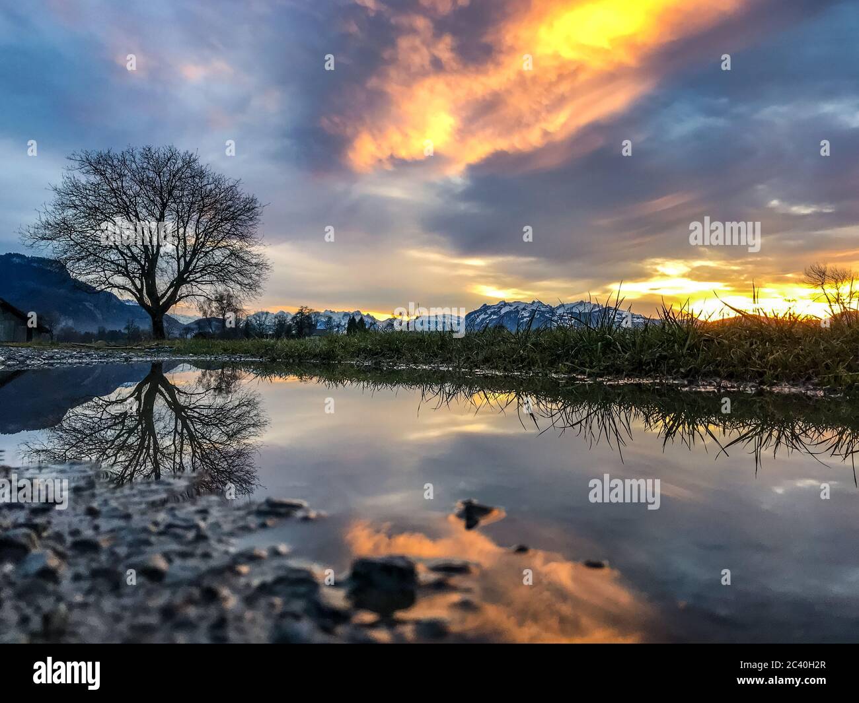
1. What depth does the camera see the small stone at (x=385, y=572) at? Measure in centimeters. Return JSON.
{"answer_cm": 25.7}
